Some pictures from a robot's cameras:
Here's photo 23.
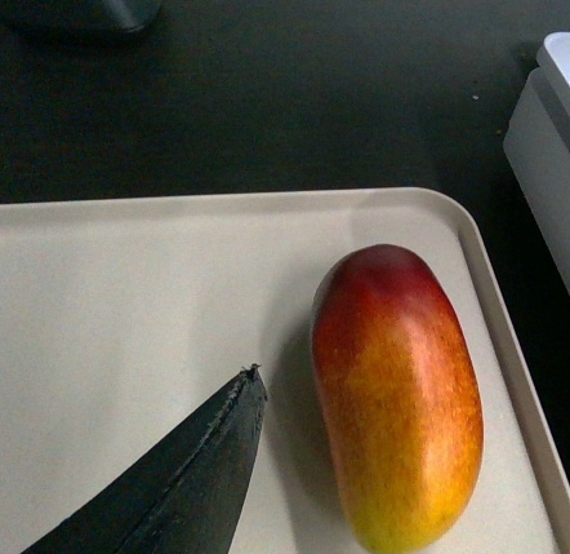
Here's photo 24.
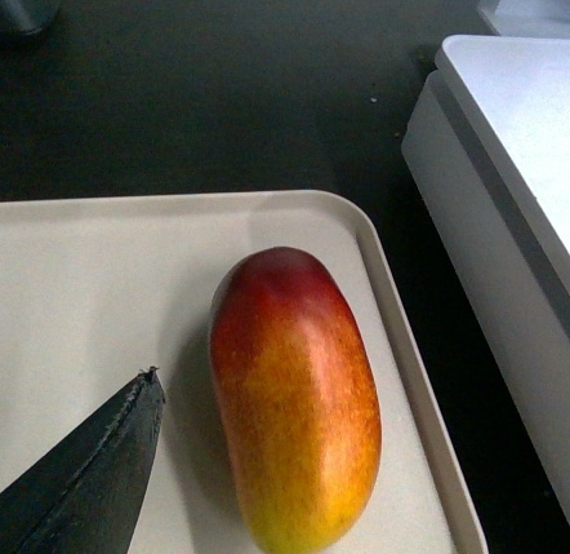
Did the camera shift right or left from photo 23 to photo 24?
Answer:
Right.
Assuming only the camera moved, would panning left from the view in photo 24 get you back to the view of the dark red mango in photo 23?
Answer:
Yes.
